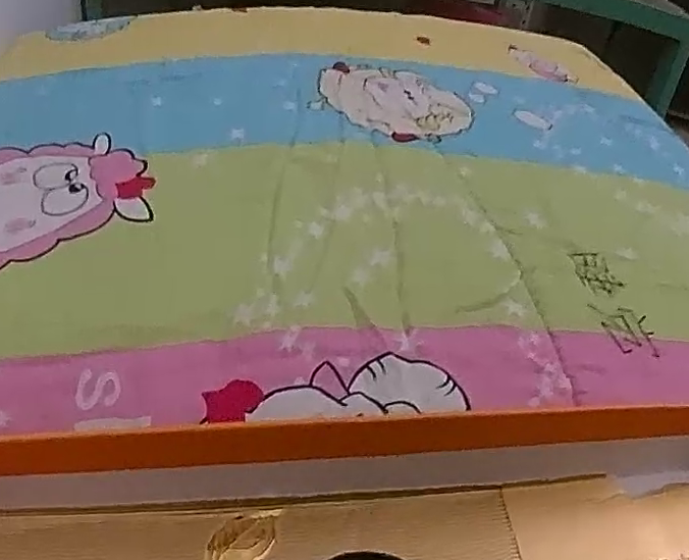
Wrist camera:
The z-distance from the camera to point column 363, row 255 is 23.9 cm.
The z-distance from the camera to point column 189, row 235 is 24.2 cm.
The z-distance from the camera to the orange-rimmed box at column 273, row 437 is 13.9 cm.
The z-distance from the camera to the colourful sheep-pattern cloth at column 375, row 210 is 26.4 cm.
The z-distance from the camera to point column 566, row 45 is 51.2 cm.
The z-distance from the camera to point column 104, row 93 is 34.5 cm.
